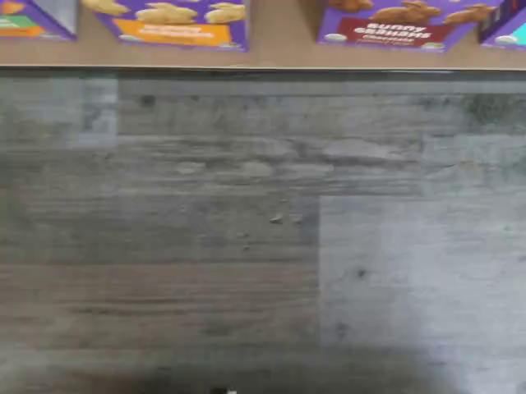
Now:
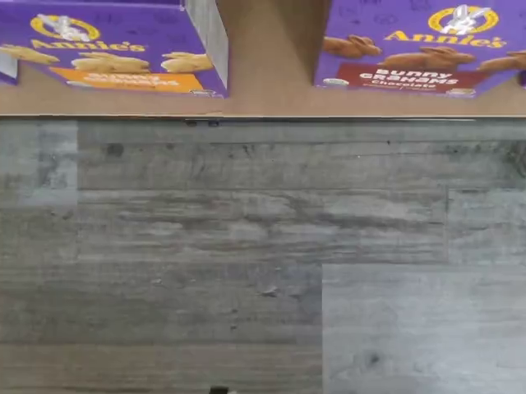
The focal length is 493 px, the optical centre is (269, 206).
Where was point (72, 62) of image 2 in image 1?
[136, 13]
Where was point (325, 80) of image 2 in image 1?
[327, 36]
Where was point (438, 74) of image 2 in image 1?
[415, 27]
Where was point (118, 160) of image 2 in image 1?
[150, 110]
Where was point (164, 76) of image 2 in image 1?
[204, 28]
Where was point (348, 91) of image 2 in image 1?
[343, 48]
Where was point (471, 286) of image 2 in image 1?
[440, 213]
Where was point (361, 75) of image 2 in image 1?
[356, 30]
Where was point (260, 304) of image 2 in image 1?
[269, 229]
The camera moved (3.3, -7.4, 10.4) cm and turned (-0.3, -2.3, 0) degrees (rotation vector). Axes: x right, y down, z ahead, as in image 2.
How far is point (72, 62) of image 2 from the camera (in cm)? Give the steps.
Match in image 1: (136, 13)
Lens distortion: small
With the camera's turn undone = (136, 13) rotated by (0.3, 2.3, 0) degrees = (157, 12)
Parallax in x = 157 - 72 = 85 px
Pixels from centre = 157 - 269 = -112 px
Depth = (focal length × move right - pixels from centre × move ahead) / parallax = (493 × 3.3 - (-112) × 10.4) / 85 = (1626.9 - (-1164.8)) / 85 = 2791.7 / 85 = 32.8 cm
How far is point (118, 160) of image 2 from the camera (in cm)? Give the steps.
Match in image 1: (150, 110)
Lens distortion: small
With the camera's turn undone = (150, 110) rotated by (0.3, 2.3, 0) degrees = (171, 108)
Parallax in x = 171 - 118 = 53 px
Pixels from centre = 171 - 269 = -98 px
Depth = (focal length × move right - pixels from centre × move ahead) / parallax = (493 × 3.3 - (-98) × 10.4) / 53 = (1626.9 - (-1019.2)) / 53 = 2646.1 / 53 = 49.9 cm
